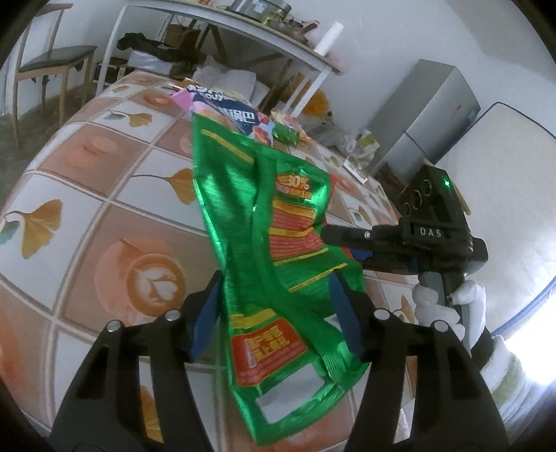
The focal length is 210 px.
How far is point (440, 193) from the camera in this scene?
0.541 feet

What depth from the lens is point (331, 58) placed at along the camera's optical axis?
0.692 metres

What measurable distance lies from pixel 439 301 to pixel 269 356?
16.4 centimetres

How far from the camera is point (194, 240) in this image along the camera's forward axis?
15.0 centimetres

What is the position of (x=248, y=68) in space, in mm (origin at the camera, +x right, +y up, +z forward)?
(-246, 1248, 1408)

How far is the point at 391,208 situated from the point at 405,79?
6.659 ft

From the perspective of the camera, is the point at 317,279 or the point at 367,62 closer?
the point at 317,279

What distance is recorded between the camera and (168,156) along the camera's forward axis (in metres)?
0.195

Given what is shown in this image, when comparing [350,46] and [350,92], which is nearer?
[350,46]

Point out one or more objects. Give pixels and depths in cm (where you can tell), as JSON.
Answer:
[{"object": "wooden chair", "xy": [45, 66]}, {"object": "grey cabinet", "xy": [431, 115], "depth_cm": 131.2}, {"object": "cluttered white side table", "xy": [222, 24]}, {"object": "tiled table", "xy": [87, 156]}, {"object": "large green snack bag", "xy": [263, 243], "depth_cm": 16.5}]

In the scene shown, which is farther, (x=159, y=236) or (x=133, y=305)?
(x=159, y=236)

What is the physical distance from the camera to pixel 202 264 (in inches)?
5.53

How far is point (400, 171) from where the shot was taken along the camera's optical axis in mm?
1727

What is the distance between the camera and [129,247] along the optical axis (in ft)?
0.376

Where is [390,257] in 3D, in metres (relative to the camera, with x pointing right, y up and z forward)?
(0.120, -0.039, 0.206)

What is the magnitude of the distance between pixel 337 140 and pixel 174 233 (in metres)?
1.475

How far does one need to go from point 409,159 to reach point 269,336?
203.5cm

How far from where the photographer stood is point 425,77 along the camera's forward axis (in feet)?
4.235
